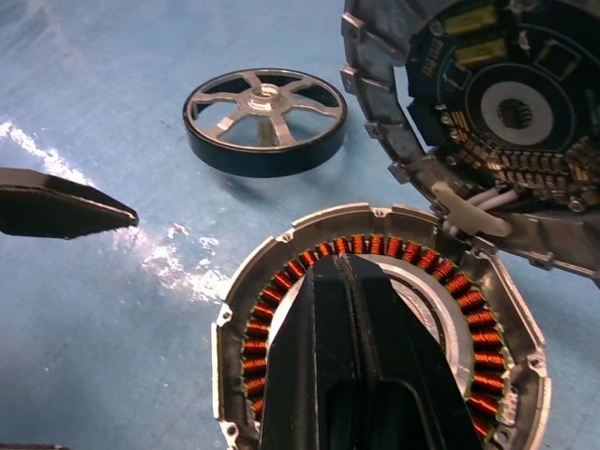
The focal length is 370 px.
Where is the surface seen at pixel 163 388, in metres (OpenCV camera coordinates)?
(-0.055, 0.066, 0.150)

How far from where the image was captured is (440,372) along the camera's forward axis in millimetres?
62

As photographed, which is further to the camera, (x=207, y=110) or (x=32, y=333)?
(x=207, y=110)

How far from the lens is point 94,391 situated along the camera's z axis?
154mm

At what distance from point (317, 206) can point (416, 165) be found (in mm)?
82

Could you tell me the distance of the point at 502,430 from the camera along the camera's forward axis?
96mm

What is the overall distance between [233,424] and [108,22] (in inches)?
16.18

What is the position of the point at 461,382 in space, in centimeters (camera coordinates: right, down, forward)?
(4.6, 4.4, 10.3)

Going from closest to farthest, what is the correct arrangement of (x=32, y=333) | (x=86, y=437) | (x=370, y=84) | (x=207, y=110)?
(x=370, y=84) → (x=86, y=437) → (x=32, y=333) → (x=207, y=110)

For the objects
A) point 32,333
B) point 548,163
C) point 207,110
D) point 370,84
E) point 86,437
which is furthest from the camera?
point 207,110

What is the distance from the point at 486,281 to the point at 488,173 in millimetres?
38

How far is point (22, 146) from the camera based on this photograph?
0.27 meters

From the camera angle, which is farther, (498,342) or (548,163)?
(498,342)

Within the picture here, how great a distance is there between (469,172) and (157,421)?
0.14 metres

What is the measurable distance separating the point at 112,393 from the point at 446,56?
6.68 inches

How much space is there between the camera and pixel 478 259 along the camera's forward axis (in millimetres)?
118

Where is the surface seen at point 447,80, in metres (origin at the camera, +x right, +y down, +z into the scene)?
(0.035, -0.034, 0.087)

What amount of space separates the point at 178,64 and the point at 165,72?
0.51 inches

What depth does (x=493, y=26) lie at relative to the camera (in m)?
0.07

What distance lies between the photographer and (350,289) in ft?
0.26

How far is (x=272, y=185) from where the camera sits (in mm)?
204

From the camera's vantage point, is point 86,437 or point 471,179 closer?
point 471,179

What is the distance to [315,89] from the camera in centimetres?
21.8
